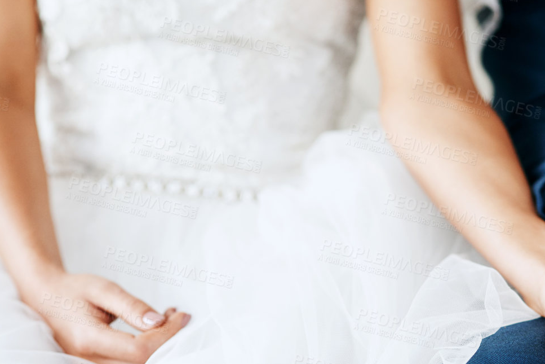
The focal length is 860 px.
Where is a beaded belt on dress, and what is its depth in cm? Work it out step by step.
Location: (162, 184)
Endpoints: (50, 175), (257, 192)
Span in pixels = √((257 − 50)² + (192 − 175)²) = 208 px
Physical span ≈ 18.4 cm
Distance = focal length × physical span / span in pixels = 860 × 18.4 / 208 = 76.1 cm
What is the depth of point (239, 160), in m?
0.772
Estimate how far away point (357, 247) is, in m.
0.649
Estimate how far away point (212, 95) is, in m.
0.753
